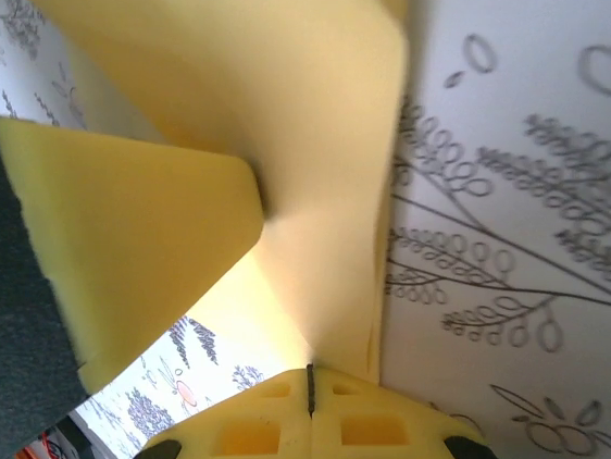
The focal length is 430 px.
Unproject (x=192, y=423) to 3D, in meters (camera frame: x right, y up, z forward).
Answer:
(-0.018, -0.031, 0.067)

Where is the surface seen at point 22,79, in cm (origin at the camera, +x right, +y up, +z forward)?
(-8.9, 4.7, 13.2)

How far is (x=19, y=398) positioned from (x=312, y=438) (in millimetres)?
39

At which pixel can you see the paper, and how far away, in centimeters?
(283,75), 6.6 centimeters

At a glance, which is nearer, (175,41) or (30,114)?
(175,41)

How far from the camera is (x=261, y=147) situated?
75 millimetres

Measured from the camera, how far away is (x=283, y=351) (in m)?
0.098

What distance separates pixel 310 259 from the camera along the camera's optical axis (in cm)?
7.9

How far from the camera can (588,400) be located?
5.6cm

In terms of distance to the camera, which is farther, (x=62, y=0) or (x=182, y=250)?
(x=62, y=0)

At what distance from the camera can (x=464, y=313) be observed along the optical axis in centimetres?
6.3

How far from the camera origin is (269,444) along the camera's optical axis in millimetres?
71

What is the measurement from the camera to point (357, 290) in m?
0.075

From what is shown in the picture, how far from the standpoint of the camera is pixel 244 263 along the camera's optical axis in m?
0.093

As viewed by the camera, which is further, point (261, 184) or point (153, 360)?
point (153, 360)

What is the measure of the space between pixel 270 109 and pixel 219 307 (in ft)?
0.187

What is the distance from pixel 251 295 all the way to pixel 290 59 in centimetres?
5.3

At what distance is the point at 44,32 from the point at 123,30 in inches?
1.68
